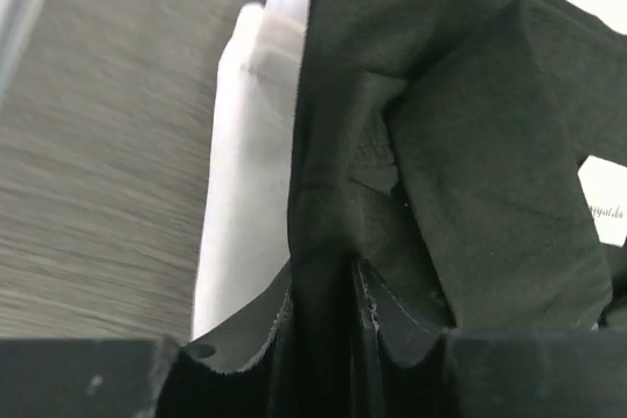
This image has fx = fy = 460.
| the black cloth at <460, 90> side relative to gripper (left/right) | Right. |
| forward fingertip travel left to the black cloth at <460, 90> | 5 centimeters. |
